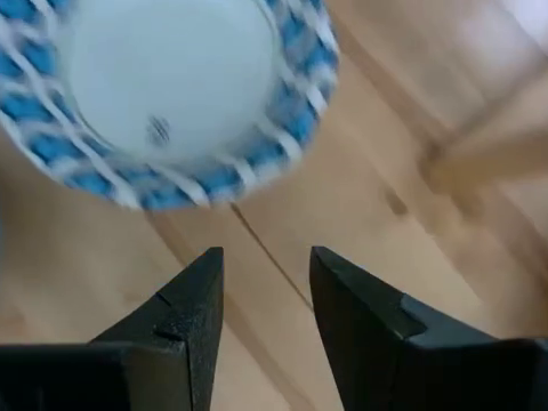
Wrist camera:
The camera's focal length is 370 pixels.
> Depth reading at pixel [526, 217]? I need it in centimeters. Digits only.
24.8
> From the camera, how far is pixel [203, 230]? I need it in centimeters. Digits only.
22.0
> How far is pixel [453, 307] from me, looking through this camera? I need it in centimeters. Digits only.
23.7
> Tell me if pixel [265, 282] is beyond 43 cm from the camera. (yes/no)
no
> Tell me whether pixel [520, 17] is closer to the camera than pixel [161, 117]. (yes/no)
no
